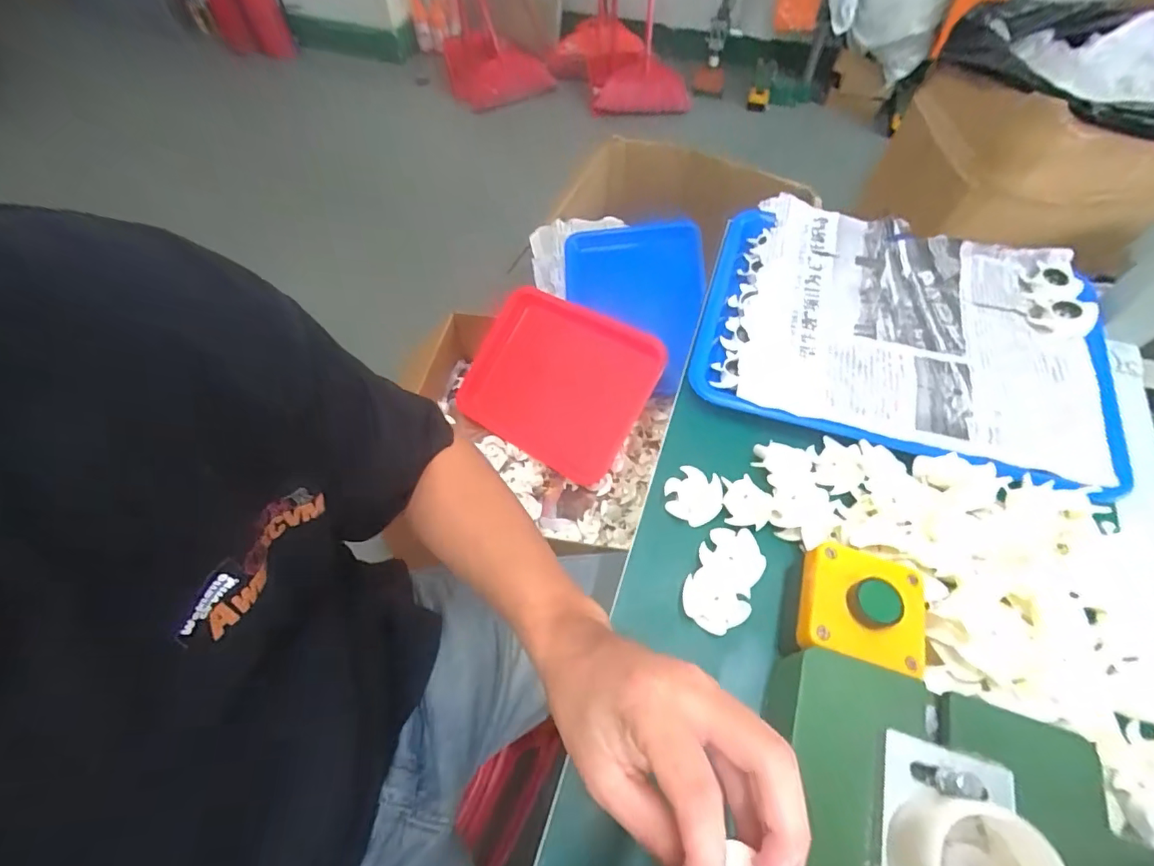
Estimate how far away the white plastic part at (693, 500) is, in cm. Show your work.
Endpoints: (693, 466), (693, 527)
Physical span ≈ 4.7 cm
Span in pixels = 527 − 466 = 61 px
Focal length ≈ 520 px
Depth = focal length × physical span / span in pixels = 520 × 4.7 / 61 = 40.1 cm
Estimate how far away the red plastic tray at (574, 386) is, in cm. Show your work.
Endpoints: (484, 334), (638, 420)
Physical span ≈ 31.9 cm
Span in pixels = √((638 − 484)² + (420 − 334)²) = 176 px
Depth = focal length × physical span / span in pixels = 520 × 31.9 / 176 = 94.2 cm
